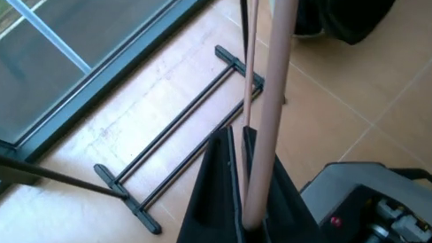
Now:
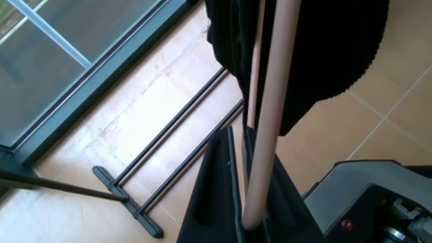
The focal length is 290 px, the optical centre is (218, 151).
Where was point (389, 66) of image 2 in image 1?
[376, 76]
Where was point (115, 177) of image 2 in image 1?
[116, 175]
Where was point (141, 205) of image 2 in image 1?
[140, 202]
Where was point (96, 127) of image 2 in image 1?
[97, 127]
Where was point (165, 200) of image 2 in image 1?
[164, 198]
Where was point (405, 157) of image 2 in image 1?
[390, 160]
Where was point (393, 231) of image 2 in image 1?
[378, 229]
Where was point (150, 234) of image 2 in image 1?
[149, 230]
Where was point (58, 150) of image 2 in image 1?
[60, 148]
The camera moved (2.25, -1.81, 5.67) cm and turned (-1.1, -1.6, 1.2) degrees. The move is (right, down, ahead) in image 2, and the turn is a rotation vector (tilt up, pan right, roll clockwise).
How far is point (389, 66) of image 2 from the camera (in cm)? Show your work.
In image 1: (376, 76)
Lens distortion: small
Corrected for the turn = (376, 76) rotated by (1.1, 1.6, -1.2) degrees = (386, 65)
Shift in x = 386 - 389 = -3 px, too small to triangulate
Estimated depth ~ 114.6 cm
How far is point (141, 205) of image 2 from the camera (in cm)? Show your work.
In image 1: (140, 202)
Lens distortion: small
Corrected for the turn = (140, 202) rotated by (1.1, 1.6, -1.2) degrees = (150, 197)
Shift in x = 150 - 141 = 9 px, too small to triangulate
Estimated depth ~ 111.0 cm
